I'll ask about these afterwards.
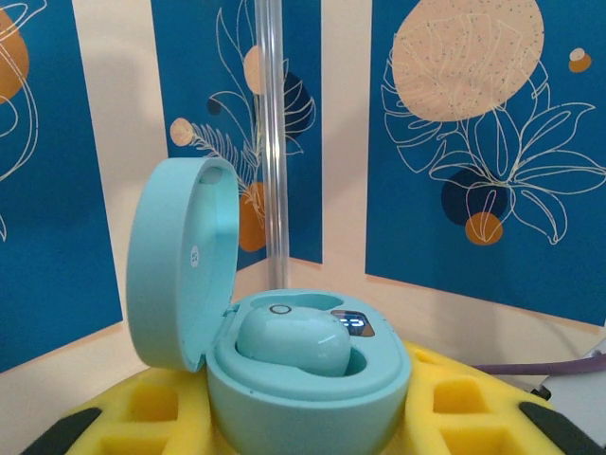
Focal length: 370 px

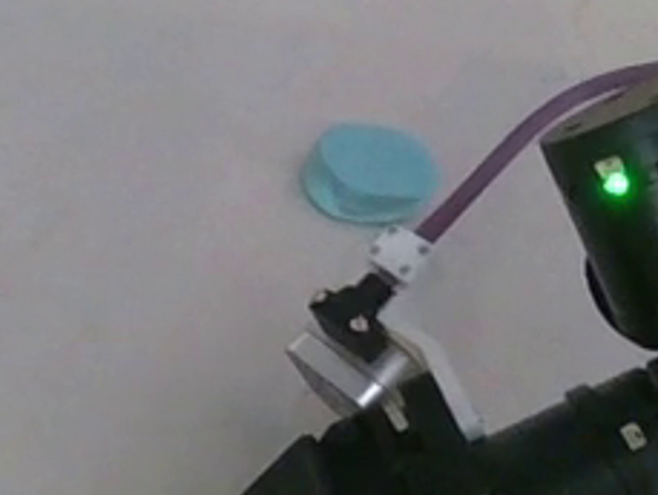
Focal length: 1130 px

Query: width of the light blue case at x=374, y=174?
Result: Something like 6.0 centimetres.
